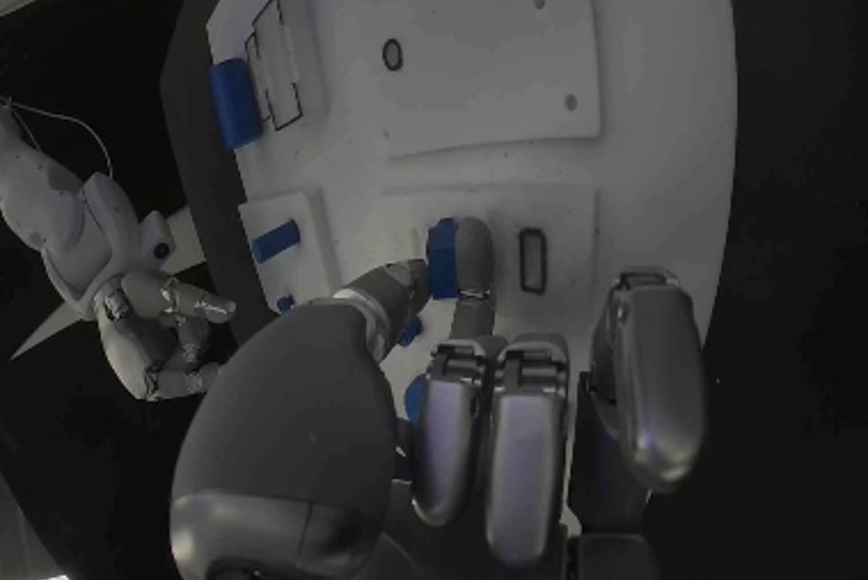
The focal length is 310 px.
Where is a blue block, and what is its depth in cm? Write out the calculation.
Pixel: (232, 92)
Edge pixels: (225, 63), (245, 143)
Apparent span = sqrt((245 - 225)**2 + (143 - 63)**2) = 82 px
Real span ~ 5.8 cm
Distance = focal length * real span / apparent span = 310 * 5.8 / 82 = 21.9 cm
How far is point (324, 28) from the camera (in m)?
0.156
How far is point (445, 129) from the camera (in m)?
0.126
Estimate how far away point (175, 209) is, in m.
1.233
